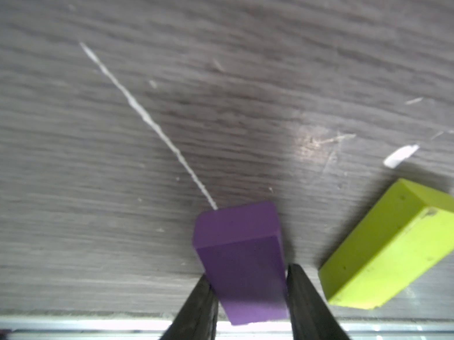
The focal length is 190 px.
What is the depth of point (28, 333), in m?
0.11
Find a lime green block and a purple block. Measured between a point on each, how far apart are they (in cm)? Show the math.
Lime green block: pixel (418, 223), depth ≈ 6.4 cm
Purple block: pixel (238, 234), depth ≈ 6.6 cm
Difference across the image ≈ 5.9 cm
Depth difference = 6.6 - 6.4 = 0.2 cm
Distance = sqrt(difference across the image^2 + depth difference^2) = sqrt(5.9^2 + 0.2^2) = 5.9 cm
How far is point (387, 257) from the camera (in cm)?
7.3
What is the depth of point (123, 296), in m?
0.10
